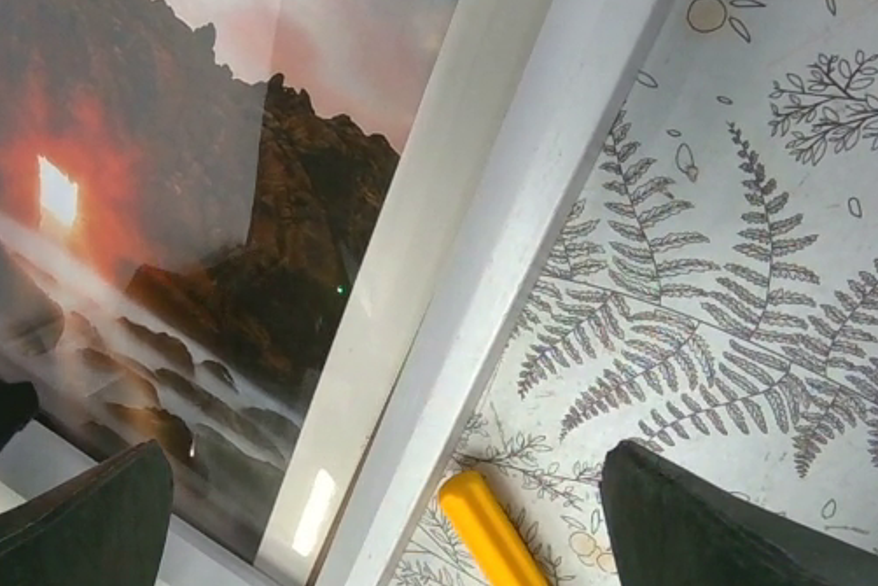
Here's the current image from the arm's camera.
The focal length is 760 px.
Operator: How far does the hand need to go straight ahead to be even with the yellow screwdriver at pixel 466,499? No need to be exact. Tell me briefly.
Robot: About 0.04 m along the axis.
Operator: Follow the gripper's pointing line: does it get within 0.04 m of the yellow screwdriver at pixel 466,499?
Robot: no
